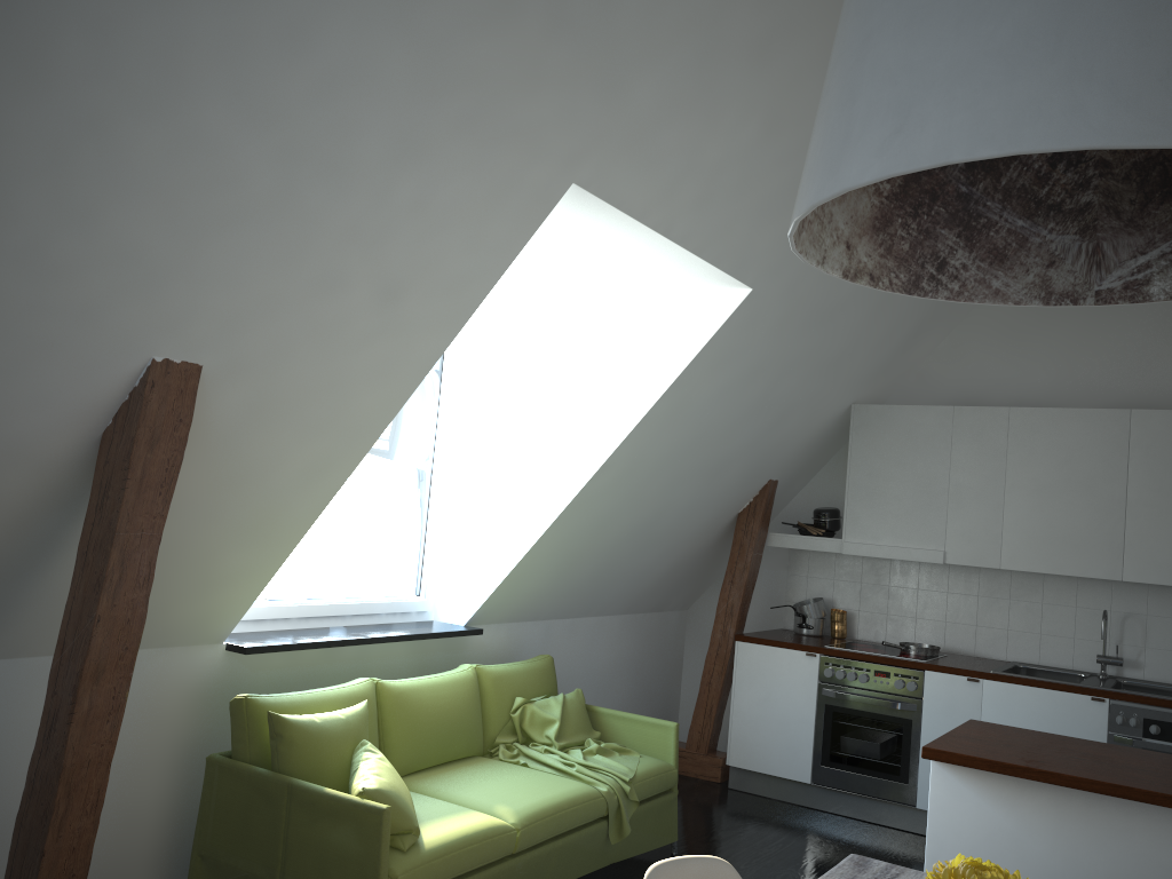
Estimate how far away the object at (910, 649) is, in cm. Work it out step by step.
Opposite edges: (881, 644), (940, 649)
Physical size ≈ 34.7 cm
Size in pixels = √((940 - 881)² + (649 - 644)²) = 59 px
Focal length ≈ 1010 px
Depth = focal length · physical size / size in pixels = 1010 · 34.7 / 59 = 594.0 cm
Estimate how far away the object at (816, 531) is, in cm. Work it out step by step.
Opposite edges: (791, 527), (834, 536)
Physical size ≈ 28.1 cm
Size in pixels = √((834 - 791)² + (536 - 527)²) = 44 px
Depth = focal length · physical size / size in pixels = 1010 · 28.1 / 44 = 645.0 cm
